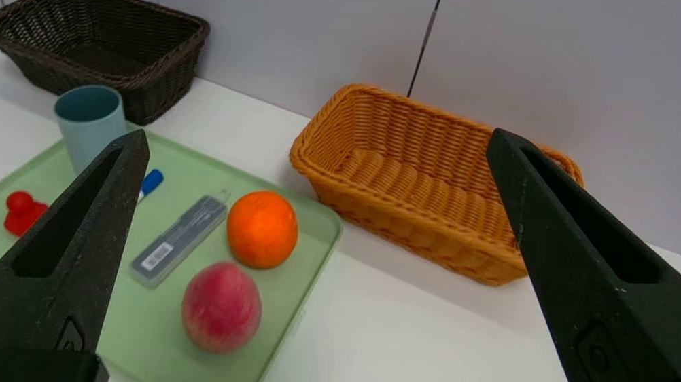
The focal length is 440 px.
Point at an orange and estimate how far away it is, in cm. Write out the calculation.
Position in the image: (261, 222)
Opposite edges: (262, 191), (262, 268)
Apparent span = 268 - 191 = 77 px
Actual span ≈ 7.6 cm
Distance = focal length * actual span / apparent span = 440 * 7.6 / 77 = 43.4 cm
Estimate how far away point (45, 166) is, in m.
0.54
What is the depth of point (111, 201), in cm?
10.1
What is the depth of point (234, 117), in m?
0.67
